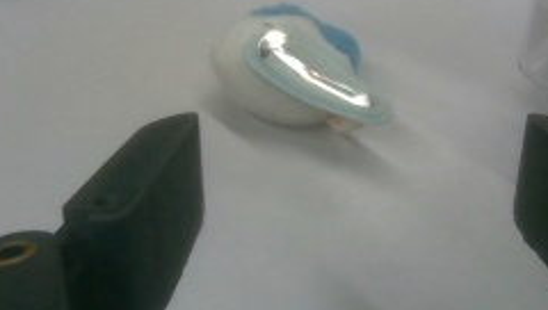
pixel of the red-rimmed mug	red-rimmed mug not visible
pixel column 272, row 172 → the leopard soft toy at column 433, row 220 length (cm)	no leopard soft toy in view
